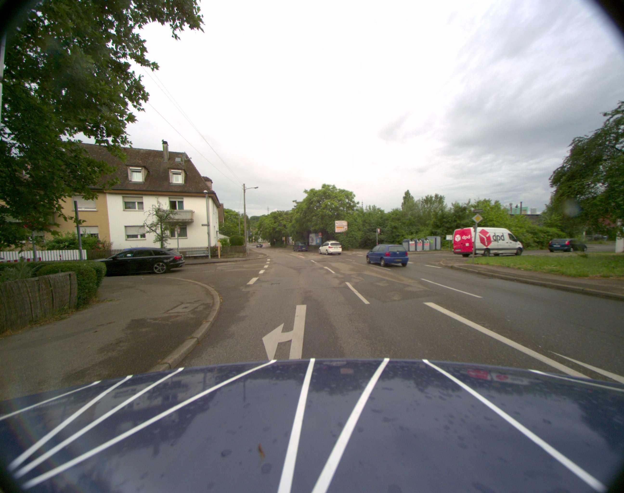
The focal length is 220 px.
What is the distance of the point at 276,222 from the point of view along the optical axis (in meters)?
72.4

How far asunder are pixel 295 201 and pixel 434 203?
28.8m

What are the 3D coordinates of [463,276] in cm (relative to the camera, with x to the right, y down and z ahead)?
(716, 130, 1045)

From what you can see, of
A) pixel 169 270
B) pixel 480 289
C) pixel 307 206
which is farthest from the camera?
pixel 307 206

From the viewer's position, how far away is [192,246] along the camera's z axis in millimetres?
23305

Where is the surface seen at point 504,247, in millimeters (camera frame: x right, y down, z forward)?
(16749, -143, 19141)

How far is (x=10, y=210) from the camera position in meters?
5.31

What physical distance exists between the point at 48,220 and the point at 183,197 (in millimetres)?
19189

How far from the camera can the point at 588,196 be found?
1050 cm

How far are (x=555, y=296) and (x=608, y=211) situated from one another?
702 centimetres

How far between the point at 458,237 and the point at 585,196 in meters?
8.85

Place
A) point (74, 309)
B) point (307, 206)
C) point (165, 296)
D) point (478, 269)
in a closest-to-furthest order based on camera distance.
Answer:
1. point (74, 309)
2. point (165, 296)
3. point (478, 269)
4. point (307, 206)

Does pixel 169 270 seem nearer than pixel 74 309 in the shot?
No

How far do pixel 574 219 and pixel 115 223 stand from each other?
111 feet

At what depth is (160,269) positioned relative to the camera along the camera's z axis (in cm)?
1229

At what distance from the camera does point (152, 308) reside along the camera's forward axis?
5670 mm

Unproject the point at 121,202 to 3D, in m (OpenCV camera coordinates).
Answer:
(-18.39, -4.41, 21.02)

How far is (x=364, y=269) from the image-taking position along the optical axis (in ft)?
45.3

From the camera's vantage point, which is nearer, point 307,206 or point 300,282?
point 300,282

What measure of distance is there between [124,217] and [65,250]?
5.16 meters

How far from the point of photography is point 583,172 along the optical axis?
1128 centimetres

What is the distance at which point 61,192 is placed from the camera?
5.14 meters

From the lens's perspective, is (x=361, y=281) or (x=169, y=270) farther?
(x=169, y=270)
